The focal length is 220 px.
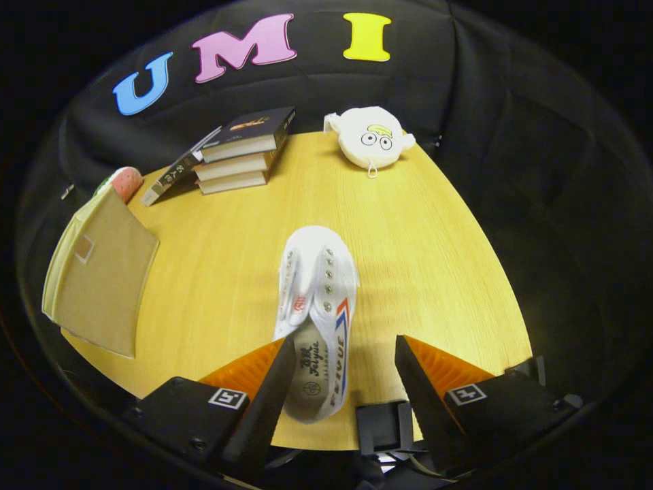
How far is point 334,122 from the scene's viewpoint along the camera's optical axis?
15.44 inches

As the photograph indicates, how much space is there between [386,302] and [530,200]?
0.626 m

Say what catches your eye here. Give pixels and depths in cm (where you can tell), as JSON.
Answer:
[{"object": "tan storage box", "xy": [99, 272]}, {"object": "wooden worktop", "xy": [422, 258], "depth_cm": 28.0}, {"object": "white shoe", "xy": [317, 320]}]

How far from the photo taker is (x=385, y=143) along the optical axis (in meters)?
0.381

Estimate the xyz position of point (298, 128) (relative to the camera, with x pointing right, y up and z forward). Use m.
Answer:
(-0.108, 0.476, 0.698)

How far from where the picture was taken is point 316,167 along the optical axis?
0.469 m

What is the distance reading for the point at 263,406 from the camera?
0.068 metres

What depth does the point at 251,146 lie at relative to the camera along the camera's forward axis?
14.47 inches

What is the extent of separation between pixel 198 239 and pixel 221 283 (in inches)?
5.11

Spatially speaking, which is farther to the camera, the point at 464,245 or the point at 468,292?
the point at 464,245

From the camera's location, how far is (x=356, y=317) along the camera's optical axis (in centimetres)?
23.9

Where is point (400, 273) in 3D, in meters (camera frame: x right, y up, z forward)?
(0.094, -0.041, 0.270)

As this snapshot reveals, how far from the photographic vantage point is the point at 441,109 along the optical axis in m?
0.654

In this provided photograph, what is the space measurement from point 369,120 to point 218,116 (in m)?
0.569

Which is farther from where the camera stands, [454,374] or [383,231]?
[383,231]

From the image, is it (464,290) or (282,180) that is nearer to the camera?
(464,290)

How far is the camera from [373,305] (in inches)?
9.71

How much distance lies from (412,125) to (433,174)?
0.506m
